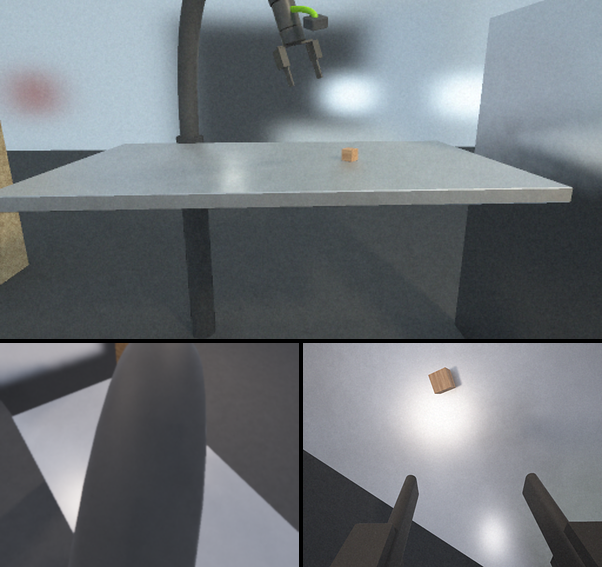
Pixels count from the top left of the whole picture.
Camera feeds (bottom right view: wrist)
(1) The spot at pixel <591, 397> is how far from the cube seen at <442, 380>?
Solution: 22.3 cm
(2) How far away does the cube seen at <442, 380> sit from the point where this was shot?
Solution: 27.0 cm
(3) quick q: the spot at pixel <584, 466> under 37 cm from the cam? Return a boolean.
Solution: true
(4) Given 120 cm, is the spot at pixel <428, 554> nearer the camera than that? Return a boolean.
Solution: false
